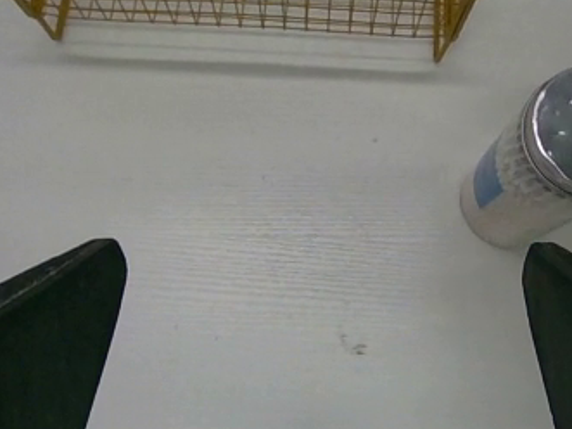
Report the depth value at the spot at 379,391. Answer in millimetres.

The depth is 398 mm.

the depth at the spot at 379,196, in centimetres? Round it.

Maybe 42 cm.

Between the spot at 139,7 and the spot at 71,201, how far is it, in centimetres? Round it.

14 cm

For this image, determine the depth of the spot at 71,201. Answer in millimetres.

Maybe 431 mm.

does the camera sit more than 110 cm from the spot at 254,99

No

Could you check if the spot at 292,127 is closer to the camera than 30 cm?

No

